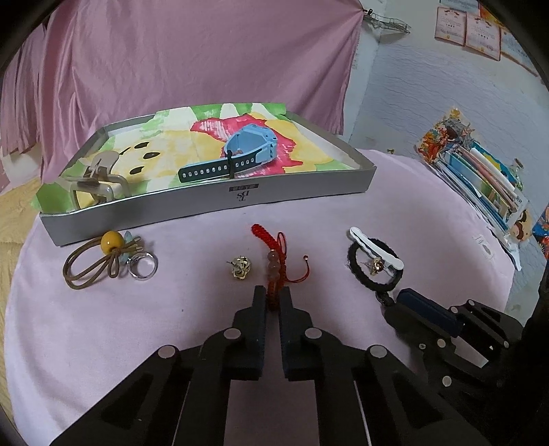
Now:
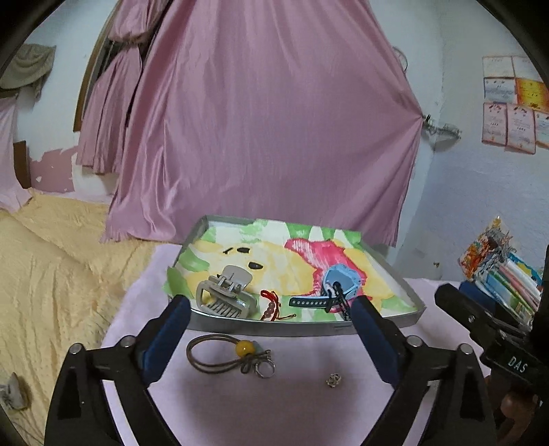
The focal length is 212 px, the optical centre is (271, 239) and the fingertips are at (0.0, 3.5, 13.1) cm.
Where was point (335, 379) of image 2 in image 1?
[244, 266]
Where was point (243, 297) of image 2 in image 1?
[110, 182]
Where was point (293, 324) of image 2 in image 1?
[167, 192]
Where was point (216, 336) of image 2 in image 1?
[93, 243]
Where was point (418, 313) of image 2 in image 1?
[364, 171]
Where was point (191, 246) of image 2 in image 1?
[82, 159]
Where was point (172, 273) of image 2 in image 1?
[49, 189]
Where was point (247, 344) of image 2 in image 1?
[110, 236]
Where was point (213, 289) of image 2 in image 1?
[79, 184]
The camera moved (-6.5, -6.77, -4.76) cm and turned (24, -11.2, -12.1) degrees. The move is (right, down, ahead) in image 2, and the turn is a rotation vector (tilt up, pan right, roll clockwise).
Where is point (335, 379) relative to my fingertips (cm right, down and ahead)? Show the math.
Same point in image 1: (244, 266)
Lens distortion: too large to triangulate
Depth by eye ≈ 16.9 cm
Right of the camera ≈ 6.4 cm
Down from the camera ≈ 13.8 cm
From the fingertips = (right, down, depth) - fingertips = (6.4, 13.8, 16.9) - (0.0, 3.5, 13.1) = (6.4, 10.3, 3.8) cm
Between the fingers? no
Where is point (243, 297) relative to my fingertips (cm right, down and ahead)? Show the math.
Same point in image 1: (110, 182)
Lens distortion: too large to triangulate
Depth by eye ≈ 21.0 cm
Right of the camera ≈ -2.9 cm
Down from the camera ≈ 6.0 cm
From the fingertips = (right, down, depth) - fingertips = (-2.9, 6.0, 21.0) - (0.0, 3.5, 13.1) = (-2.9, 2.5, 7.9) cm
Between the fingers? no
